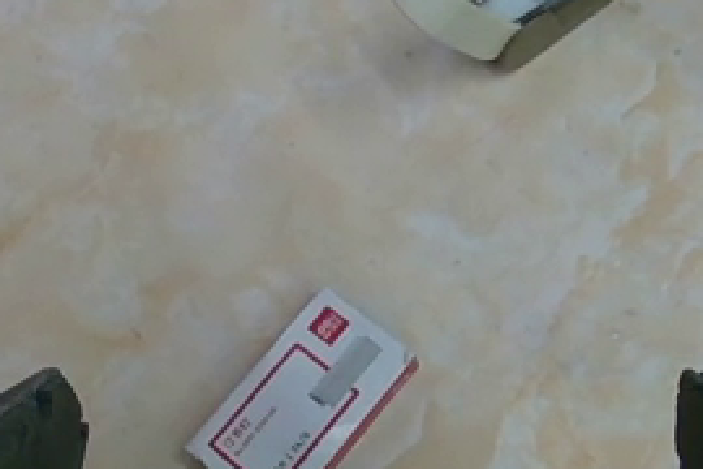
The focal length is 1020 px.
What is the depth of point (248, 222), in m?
0.350
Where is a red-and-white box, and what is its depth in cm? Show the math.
Pixel: (334, 371)
Opposite edges: (256, 367), (349, 446)
Size in the image = √((349 − 256)² + (446 − 367)²) = 122 px
Actual size ≈ 3.9 cm
Distance = focal length × actual size / size in the image = 1020 × 3.9 / 122 = 32.6 cm
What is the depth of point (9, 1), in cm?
38.3
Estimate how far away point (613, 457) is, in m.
0.320
